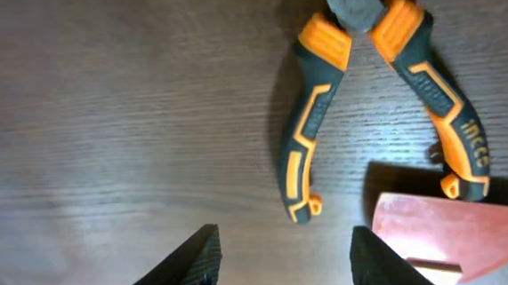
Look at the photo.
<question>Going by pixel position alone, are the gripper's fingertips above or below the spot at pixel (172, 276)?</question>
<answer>above</answer>
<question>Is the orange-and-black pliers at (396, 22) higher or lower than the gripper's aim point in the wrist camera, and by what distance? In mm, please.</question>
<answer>up by 65</answer>
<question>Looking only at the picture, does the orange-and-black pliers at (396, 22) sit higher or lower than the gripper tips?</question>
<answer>higher</answer>
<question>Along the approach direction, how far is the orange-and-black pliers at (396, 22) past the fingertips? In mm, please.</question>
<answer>33</answer>
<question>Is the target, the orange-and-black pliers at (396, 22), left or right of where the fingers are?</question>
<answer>right</answer>
